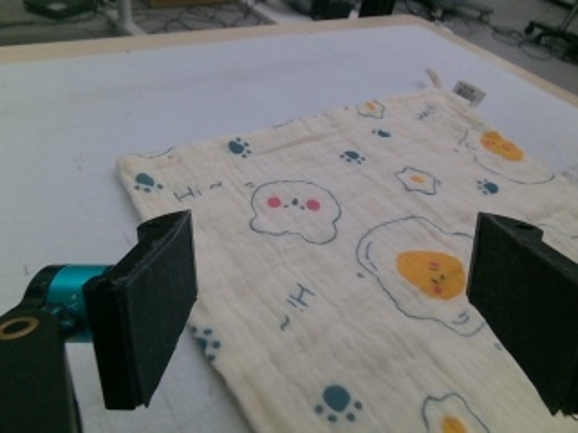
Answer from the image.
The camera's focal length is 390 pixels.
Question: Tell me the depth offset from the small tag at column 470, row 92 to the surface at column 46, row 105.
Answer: Roughly -0.114 m.

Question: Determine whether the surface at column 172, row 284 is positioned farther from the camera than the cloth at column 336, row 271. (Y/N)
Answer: N

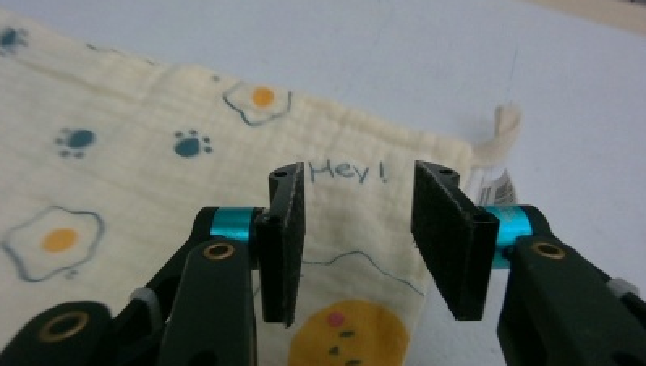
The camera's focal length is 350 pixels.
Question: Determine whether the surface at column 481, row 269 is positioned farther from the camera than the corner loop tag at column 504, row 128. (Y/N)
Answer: N

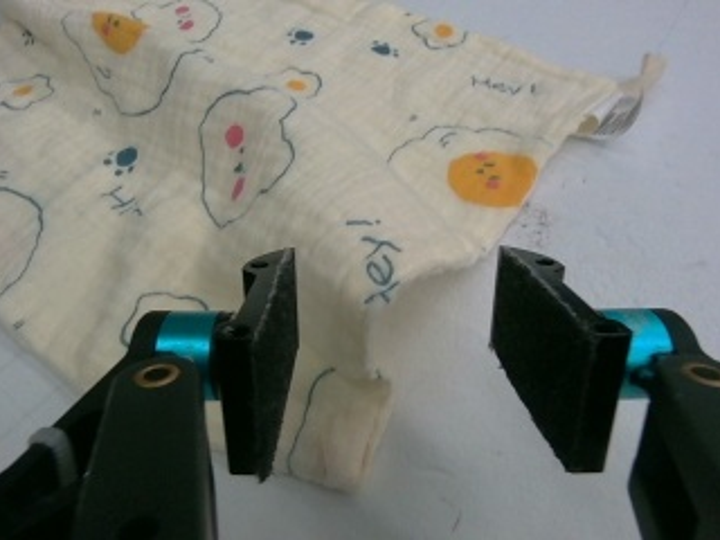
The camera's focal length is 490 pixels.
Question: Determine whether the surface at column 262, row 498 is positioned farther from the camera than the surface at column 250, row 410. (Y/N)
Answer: Y

